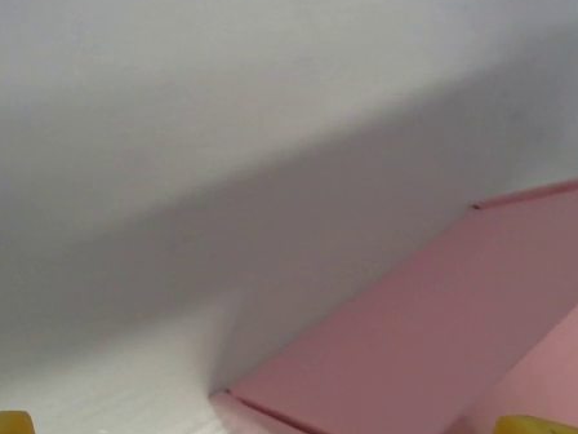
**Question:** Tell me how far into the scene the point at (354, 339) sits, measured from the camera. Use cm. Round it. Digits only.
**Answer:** 16

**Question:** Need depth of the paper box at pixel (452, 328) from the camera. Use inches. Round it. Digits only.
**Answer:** 5

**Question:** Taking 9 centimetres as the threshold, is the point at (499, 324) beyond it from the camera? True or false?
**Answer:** True

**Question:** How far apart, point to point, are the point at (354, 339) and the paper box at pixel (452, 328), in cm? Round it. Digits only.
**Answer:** 4

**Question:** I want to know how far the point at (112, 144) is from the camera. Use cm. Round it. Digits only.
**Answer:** 17

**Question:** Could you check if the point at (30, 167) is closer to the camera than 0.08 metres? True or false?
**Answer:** False

